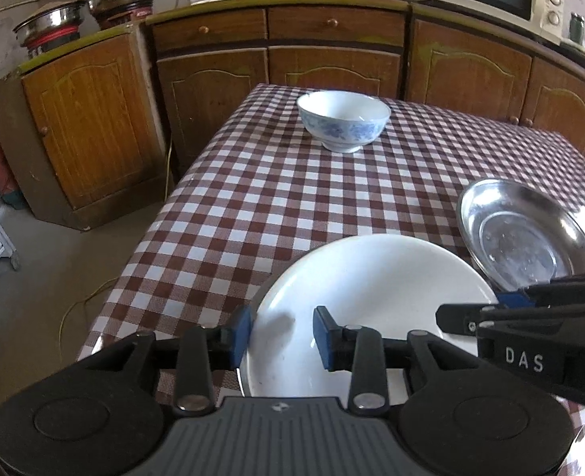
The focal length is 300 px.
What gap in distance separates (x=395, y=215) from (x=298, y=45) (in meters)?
0.63

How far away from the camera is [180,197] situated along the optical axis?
1.030ft

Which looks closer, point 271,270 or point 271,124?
point 271,270

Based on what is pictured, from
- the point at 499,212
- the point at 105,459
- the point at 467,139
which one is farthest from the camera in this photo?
the point at 467,139

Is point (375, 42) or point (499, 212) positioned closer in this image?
point (499, 212)

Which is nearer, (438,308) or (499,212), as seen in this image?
(438,308)

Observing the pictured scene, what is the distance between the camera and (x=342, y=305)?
0.579 feet

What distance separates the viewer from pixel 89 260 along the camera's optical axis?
33.63 inches

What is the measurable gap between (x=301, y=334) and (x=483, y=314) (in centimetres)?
9.8

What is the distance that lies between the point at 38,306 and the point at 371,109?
1.10 m

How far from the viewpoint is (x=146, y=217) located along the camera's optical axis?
100.1 centimetres

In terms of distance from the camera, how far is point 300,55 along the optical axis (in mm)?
706

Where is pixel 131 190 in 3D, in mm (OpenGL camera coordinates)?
(-592, 177, -970)

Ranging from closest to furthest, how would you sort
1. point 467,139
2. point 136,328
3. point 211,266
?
1. point 136,328
2. point 211,266
3. point 467,139

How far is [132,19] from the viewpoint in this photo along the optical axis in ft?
2.39

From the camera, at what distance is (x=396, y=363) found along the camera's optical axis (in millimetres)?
91

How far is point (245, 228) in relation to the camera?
0.29 m

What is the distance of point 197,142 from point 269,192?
2.473 ft

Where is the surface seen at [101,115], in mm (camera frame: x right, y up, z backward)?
(-606, 397, -748)

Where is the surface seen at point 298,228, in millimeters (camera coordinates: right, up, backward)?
(6, 9, -291)

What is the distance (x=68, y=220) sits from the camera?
927mm

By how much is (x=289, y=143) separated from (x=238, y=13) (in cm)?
54.5

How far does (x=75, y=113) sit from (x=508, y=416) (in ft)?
3.48
